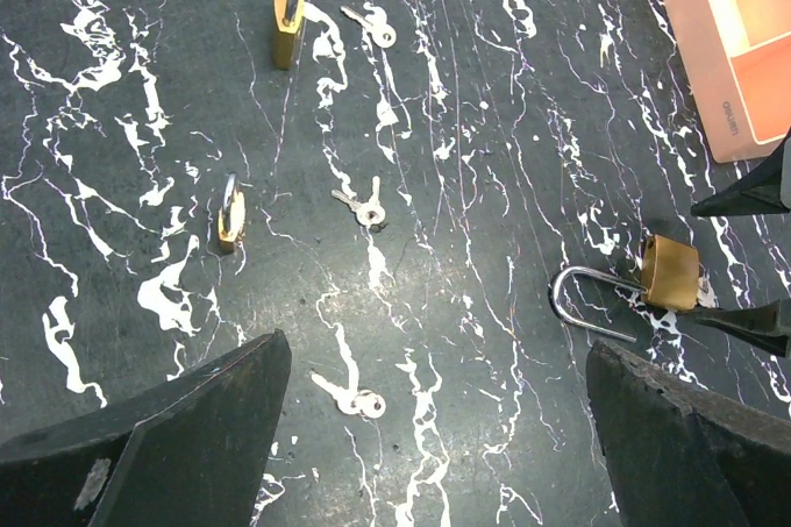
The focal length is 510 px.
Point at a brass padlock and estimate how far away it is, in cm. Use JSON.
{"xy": [670, 258], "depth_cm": 39.7}
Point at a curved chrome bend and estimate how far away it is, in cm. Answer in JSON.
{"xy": [575, 270], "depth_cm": 38.5}
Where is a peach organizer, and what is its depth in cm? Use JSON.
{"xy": [788, 66], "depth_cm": 44.7}
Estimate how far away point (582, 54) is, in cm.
43.3
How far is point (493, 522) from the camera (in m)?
0.332
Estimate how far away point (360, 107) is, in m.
0.350
